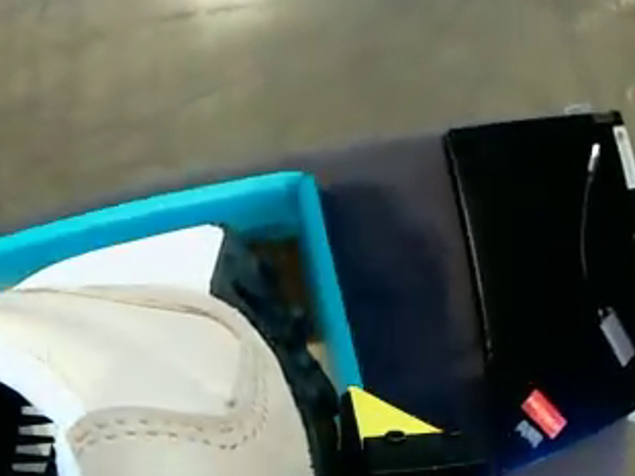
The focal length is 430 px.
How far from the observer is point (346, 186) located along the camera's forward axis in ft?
1.158

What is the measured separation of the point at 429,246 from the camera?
35.7 centimetres

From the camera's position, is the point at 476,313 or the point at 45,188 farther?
the point at 45,188

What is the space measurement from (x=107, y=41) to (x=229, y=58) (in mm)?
412

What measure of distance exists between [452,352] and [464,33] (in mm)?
1226

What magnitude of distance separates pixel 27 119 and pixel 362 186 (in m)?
1.252

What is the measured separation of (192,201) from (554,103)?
4.706 feet

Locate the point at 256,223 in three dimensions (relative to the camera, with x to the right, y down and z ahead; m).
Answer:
(-0.038, -0.009, 0.266)

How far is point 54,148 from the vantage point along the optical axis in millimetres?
1105

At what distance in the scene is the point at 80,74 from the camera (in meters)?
1.119

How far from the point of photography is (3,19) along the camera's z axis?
3.599 feet

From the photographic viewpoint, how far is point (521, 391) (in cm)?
34.5

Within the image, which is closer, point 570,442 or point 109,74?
point 570,442

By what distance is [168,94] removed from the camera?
1.142 meters

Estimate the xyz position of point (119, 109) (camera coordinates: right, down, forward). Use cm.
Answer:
(-57.9, -37.6, 112.7)

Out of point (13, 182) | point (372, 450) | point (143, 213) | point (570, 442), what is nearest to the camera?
point (372, 450)

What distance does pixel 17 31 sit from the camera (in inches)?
43.36
